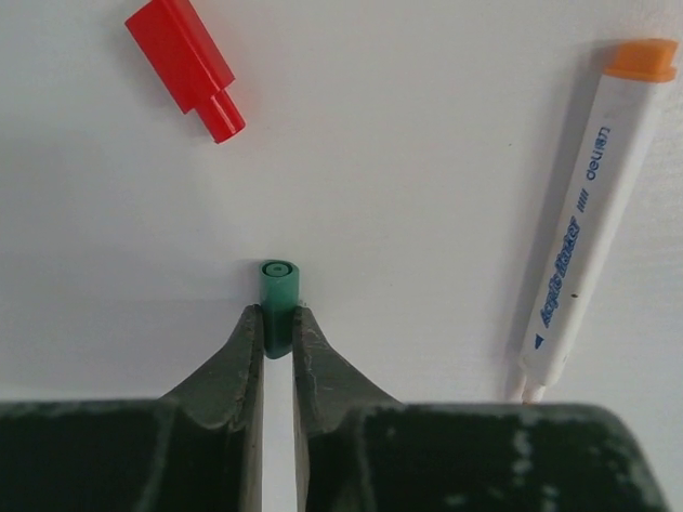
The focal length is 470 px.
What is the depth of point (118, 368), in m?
0.177
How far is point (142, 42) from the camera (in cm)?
10.4
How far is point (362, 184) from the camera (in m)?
0.124
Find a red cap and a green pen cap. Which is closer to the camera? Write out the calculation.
Red cap: pixel (184, 67), depth: about 10.5 cm
Green pen cap: pixel (278, 283), depth: about 13.4 cm
Compare the depths: 10.5 < 13.4
Answer: red cap
